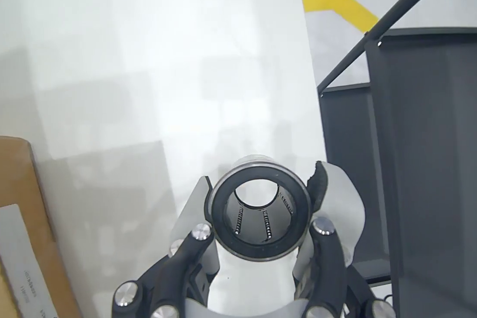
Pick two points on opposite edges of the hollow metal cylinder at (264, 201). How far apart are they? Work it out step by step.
True span ≈ 5.2 cm
Endpoints: (234, 253), (285, 167)
Span in the image = √((285 − 234)² + (253 − 167)²) = 100 px
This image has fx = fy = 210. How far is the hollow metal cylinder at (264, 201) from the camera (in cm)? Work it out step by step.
Distance from the camera = focal length × true span / span in the image = 210 × 5.2 / 100 = 10.9 cm
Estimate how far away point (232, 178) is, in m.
0.104
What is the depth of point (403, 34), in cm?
41.4
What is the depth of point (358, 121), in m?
0.812
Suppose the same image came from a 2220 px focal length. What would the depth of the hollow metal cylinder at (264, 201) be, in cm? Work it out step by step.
Distance from the camera = focal length × true span / span in the image = 2220 × 5.2 / 100 = 115.4 cm
